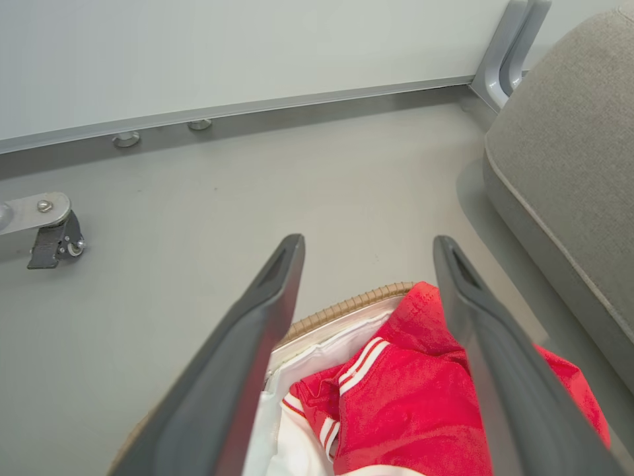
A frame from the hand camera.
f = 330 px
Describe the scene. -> Two dark gripper fingers reach over a lined basket holding a red garment with white stripes. The basket sits on a plain grey floor, with upholstered furniture to the right. A white panel runs across the back, and a small caster on a metal arm is at the left.
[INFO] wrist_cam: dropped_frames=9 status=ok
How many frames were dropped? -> 9 frames
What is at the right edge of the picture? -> It is a piece of upholstered furniture, perhaps a sofa or a padded seat.
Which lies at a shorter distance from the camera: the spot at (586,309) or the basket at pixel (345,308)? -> The basket at pixel (345,308).
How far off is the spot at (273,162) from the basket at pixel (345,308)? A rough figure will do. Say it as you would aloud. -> Thirty-five centimetres.
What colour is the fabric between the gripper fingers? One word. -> Red
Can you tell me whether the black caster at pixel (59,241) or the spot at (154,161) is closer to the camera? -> The black caster at pixel (59,241).
